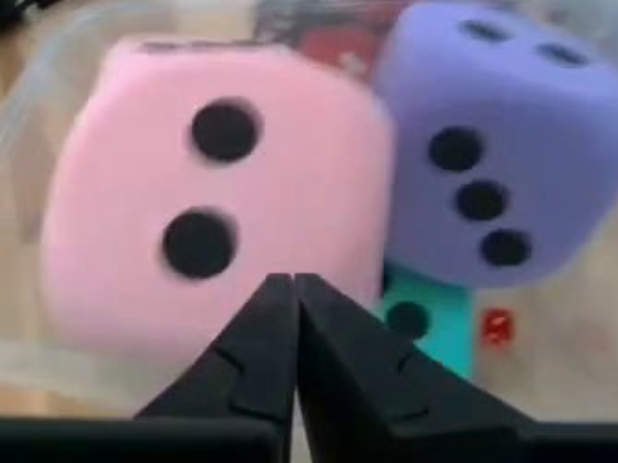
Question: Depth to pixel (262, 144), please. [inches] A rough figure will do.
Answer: 6 in

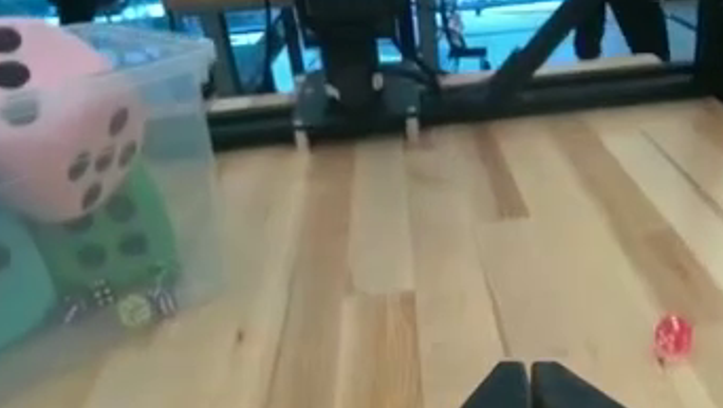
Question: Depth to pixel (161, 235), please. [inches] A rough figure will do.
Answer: 17 in

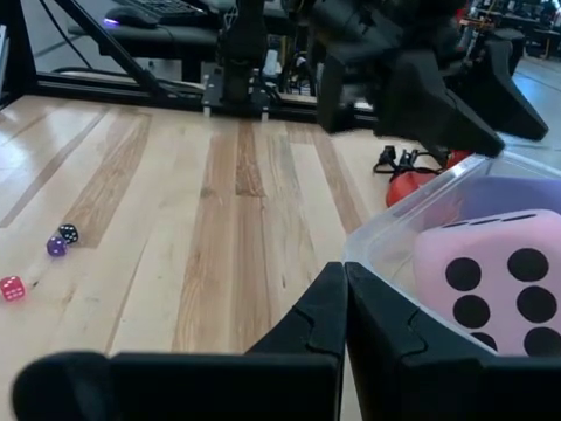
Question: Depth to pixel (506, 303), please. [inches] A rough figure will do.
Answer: 7 in

